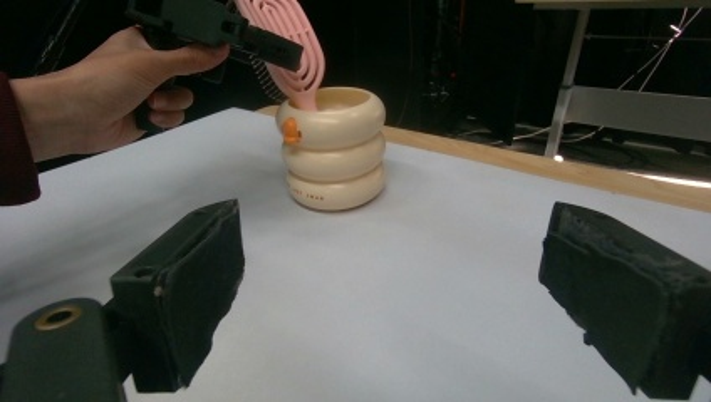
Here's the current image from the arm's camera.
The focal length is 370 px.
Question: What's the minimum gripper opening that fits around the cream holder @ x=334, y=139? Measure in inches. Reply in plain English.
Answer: About 3.7 inches, judging by the image.

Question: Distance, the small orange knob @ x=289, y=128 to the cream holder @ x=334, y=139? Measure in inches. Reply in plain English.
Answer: Approximately 1.6 inches.

